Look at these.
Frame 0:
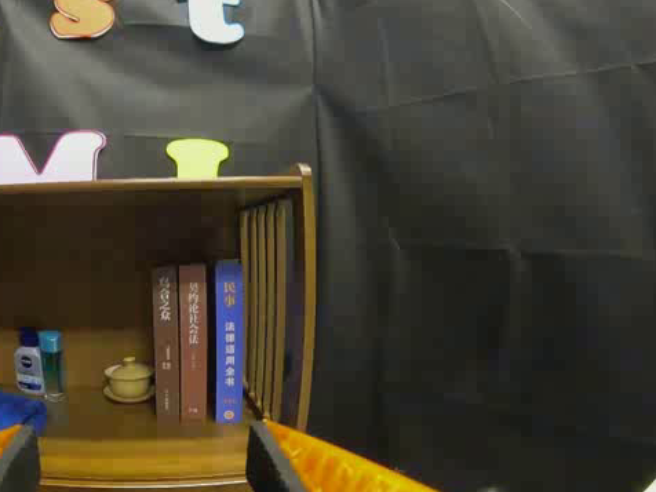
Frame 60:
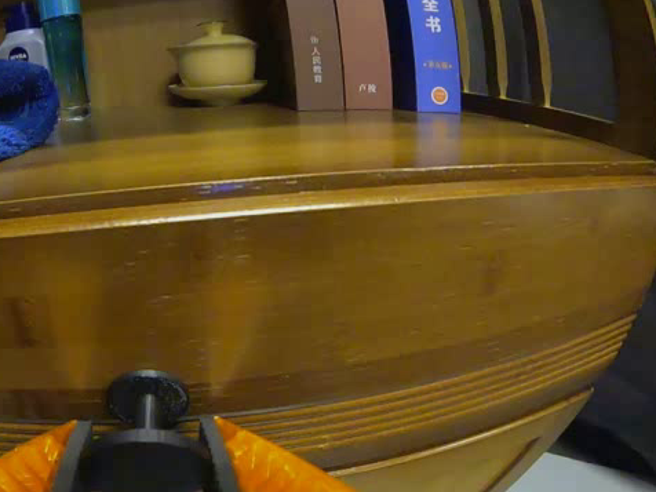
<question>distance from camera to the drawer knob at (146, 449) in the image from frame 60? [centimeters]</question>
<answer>9.4</answer>
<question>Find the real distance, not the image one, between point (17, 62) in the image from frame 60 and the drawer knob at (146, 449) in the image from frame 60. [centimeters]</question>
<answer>23.7</answer>
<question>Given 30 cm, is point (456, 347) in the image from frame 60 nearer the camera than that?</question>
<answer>Yes.</answer>
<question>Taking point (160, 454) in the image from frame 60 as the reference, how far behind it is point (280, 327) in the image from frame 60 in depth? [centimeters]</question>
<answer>3.3</answer>
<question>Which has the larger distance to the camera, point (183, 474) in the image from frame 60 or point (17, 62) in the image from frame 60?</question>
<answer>point (17, 62) in the image from frame 60</answer>
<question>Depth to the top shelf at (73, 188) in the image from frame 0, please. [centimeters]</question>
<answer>39.9</answer>
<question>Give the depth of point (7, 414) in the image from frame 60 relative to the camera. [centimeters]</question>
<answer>11.3</answer>
